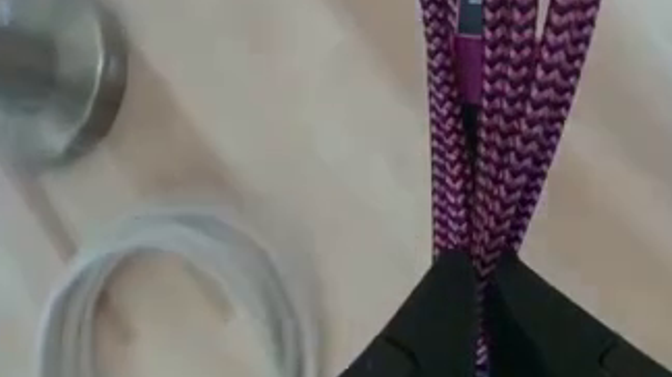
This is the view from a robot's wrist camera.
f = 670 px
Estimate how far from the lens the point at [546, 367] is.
7 cm
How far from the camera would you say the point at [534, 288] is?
9 cm
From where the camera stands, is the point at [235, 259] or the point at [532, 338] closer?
the point at [532, 338]
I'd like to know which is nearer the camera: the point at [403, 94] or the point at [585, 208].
the point at [585, 208]
